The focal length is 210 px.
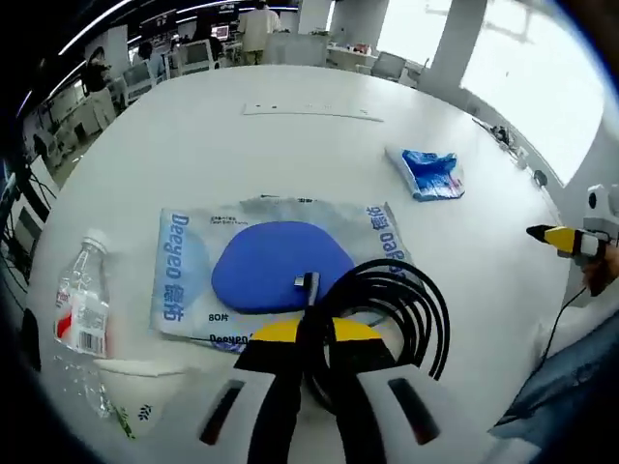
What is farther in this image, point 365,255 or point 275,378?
point 365,255

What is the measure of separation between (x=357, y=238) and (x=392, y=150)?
205 mm

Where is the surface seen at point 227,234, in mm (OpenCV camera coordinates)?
(-73, 4, 158)

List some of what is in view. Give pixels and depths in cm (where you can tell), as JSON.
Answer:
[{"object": "table", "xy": [290, 144], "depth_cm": 27.0}, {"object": "bottle", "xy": [82, 319]}, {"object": "small blue packet", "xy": [426, 174], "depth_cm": 26.6}, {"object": "large wipes pack", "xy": [184, 275], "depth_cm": 12.8}, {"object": "coiled cable", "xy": [393, 310]}]

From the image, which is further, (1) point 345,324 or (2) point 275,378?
(1) point 345,324

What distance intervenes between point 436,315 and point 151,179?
0.344 m

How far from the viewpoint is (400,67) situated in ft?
6.297

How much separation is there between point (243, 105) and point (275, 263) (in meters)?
0.355

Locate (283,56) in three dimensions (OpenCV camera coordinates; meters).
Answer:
(-0.225, -1.207, 1.029)

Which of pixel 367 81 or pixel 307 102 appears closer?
pixel 307 102

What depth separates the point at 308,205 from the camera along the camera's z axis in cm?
18.7

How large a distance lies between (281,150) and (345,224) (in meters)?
0.148

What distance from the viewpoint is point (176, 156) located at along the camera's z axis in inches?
9.01

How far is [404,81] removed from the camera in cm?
210.4

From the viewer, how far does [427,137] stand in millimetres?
390

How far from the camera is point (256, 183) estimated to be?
0.711 ft

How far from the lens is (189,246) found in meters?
0.140

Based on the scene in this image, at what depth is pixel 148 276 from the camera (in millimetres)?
134
